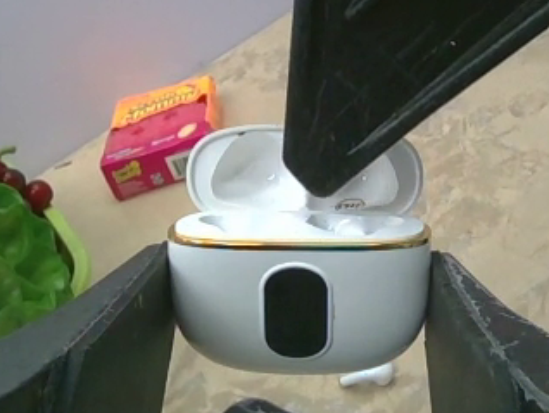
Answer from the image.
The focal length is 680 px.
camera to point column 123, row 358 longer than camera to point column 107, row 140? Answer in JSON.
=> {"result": false}
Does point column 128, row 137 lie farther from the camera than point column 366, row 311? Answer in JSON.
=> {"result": true}
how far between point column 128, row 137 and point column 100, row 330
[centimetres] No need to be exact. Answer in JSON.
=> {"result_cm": 57}
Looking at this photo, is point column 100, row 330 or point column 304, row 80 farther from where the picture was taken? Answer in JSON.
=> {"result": "point column 304, row 80"}
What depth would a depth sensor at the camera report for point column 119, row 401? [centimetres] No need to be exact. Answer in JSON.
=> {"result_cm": 11}
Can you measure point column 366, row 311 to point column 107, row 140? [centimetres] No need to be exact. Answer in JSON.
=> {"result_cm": 56}
